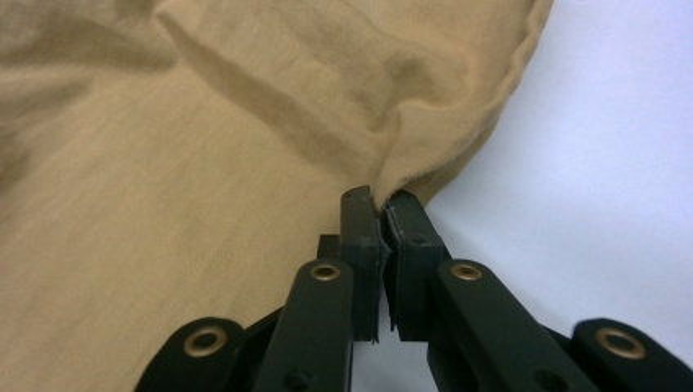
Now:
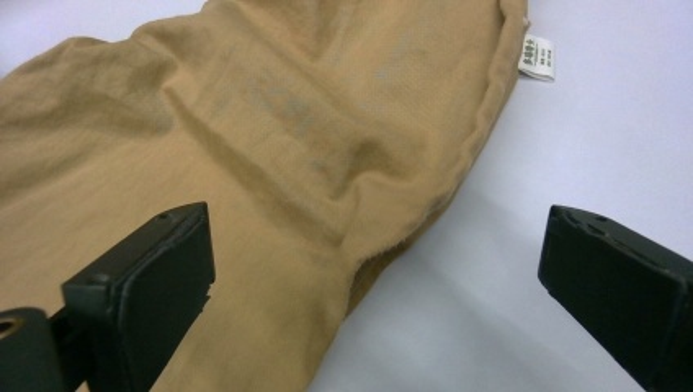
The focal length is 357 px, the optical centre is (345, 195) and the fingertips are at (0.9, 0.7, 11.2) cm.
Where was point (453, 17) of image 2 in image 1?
out of view
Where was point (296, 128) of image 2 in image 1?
[325, 52]
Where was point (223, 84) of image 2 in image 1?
[230, 3]
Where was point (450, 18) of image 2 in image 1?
out of view
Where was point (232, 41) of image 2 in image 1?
out of view
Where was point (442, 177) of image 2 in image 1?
[490, 93]
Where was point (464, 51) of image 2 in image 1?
out of view
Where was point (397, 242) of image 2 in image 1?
[446, 161]
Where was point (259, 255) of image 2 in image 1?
[294, 193]
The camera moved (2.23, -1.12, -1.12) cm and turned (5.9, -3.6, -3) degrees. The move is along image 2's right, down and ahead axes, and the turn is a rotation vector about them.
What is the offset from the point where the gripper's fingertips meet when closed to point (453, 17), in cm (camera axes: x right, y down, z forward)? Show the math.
Same point in image 1: out of view, so can't triangulate
Depth ~ 16.6 cm
Right of the camera = (x - centre x) * depth / focal length = (453 - 345) * 16.6 / 357 = 5.0 cm
Down from the camera = (y - centre y) * depth / focal length = (17 - 195) * 16.6 / 357 = -8.3 cm
Offset = (right, down, depth) - fingertips = (5.0, -8.3, 16.6) - (0.9, 0.7, 11.2) = (4.1, -9.0, 5.4) cm
Would closing now pinch that exact spot? no
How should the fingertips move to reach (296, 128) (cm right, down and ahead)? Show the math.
Same point in image 1: (325, 52)
Lens distortion: small
Corrected for the turn = (325, 52) rotated by (-5.9, 3.6, 3) degrees = (354, 93)
Parallax in x = 354 - 296 = 58 px
Pixels from centre = 354 - 345 = 9 px
Depth = (focal length * move right - pixels from centre * move ahead) / parallax = (357 * 2.23 - 9 * (-1.12)) / 58 = (796.11 - (-10.08)) / 58 = 806.19 / 58 = 13.9 cm
Right of the camera = (x - centre x) * depth / focal length = (296 - 345) * 13.9 / 357 = -1.9 cm
Down from the camera = (y - centre y) * depth / focal length = (128 - 195) * 13.9 / 357 = -2.6 cm
Offset = (right, down, depth) - fingertips = (-1.9, -2.6, 13.9) - (0.9, 0.7, 11.2) = (-2.8, -3.3, 2.7) cm
Would closing now pinch that exact spot? no
